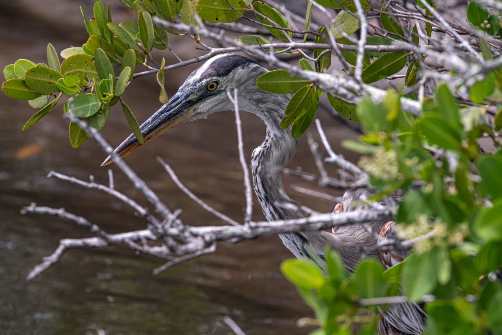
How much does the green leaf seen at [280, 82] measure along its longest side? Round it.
~6 centimeters
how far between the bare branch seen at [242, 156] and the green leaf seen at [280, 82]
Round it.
~15 centimeters
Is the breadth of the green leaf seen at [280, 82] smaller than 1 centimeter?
No
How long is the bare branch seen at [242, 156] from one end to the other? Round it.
~12 centimeters
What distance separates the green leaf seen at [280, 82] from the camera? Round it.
~79 centimeters
